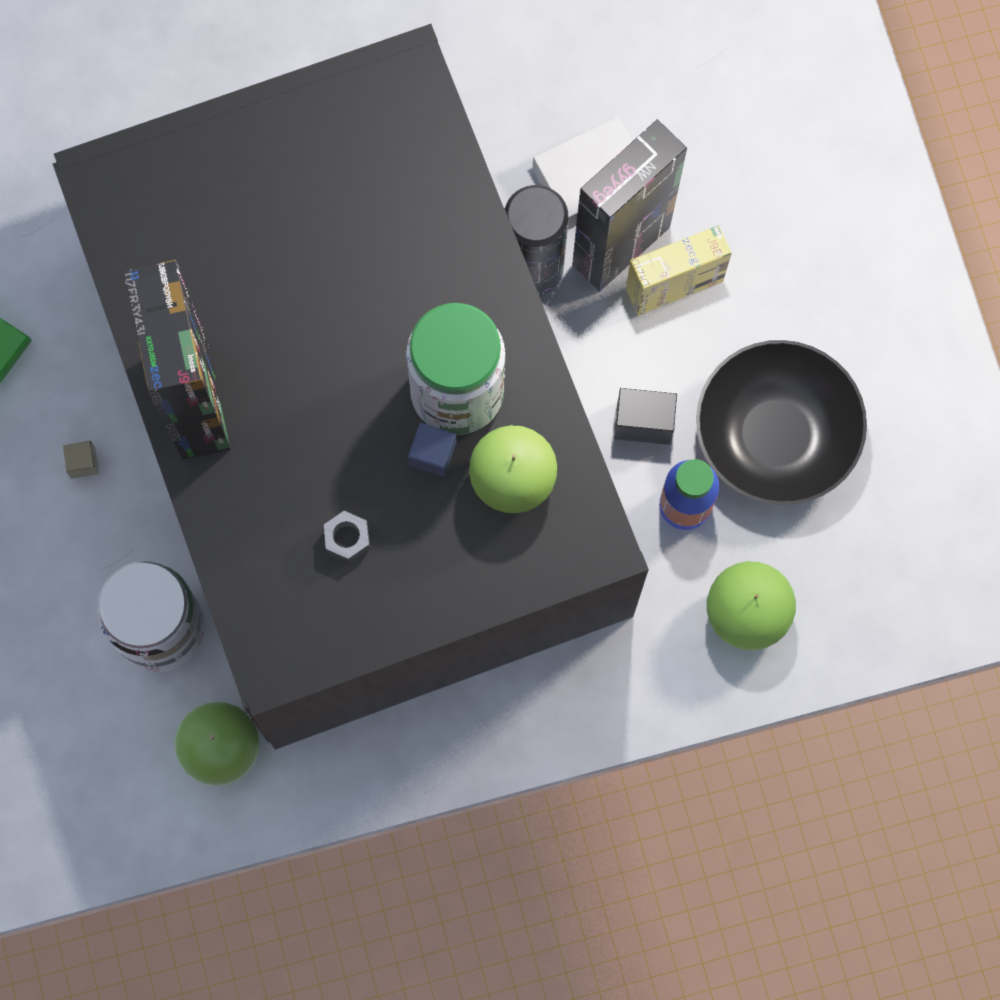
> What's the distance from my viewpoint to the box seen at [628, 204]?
Roughly 6.1 feet.
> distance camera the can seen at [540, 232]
Roughly 6.3 feet.
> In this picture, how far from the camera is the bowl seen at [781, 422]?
Roughly 6.6 feet.
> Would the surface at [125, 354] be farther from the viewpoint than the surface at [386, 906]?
No.
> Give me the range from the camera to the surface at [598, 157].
Roughly 6.7 feet.
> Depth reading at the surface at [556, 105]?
Roughly 6.8 feet.
